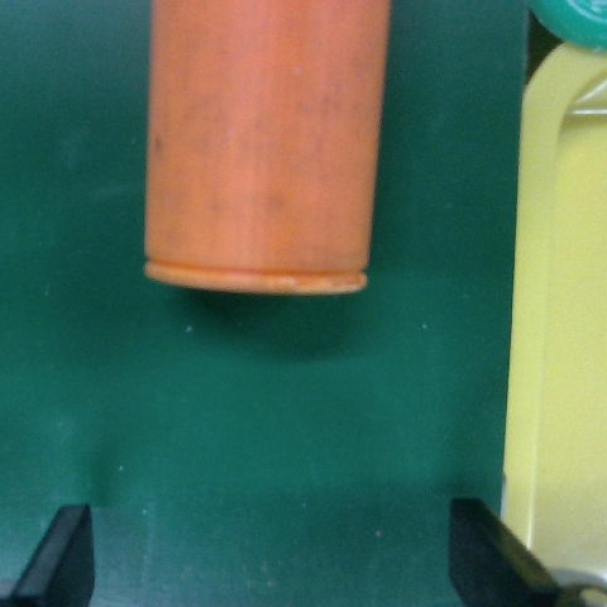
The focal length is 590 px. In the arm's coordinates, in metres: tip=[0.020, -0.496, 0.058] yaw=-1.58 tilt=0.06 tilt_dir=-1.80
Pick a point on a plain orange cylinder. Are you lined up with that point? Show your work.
Plain orange cylinder: pixel (267, 87)
Where the gripper would land: (267, 515)
Gap right in the picture ≈ -0.003 m
Gap up in the picture ≈ 0.103 m
Picture right, in the arm's axes = (cos(yaw), sin(yaw)) = (cos(-1.58), sin(-1.58)) = (-0.009, -1.000)
Picture up, in the arm's axes = (-sin(yaw), cos(yaw)) = (1.000, -0.009)
Move = gap right × picture right + gap up × picture up = -0.003 × (-0.009, -1.000) + 0.103 × (1.000, -0.009) = (0.103, 0.002) m
Target = tip + move = (0.020, -0.496) + (0.103, 0.002) = (0.123, -0.494) m
Length of the move = √(0.103² + 0.002²) = 0.103 m
Lined up (within 0.02 m)? 0.103 ≥ 0.02, so no
